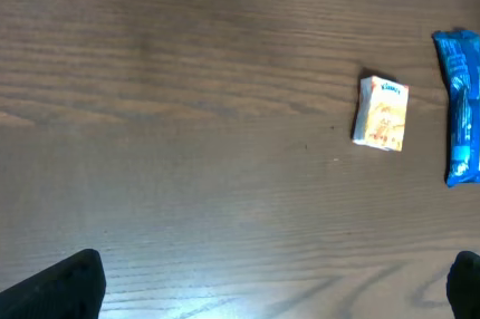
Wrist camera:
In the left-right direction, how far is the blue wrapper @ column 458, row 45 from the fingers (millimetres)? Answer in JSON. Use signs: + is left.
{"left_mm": -228}
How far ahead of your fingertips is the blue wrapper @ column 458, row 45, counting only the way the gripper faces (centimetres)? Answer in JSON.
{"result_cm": 38.2}
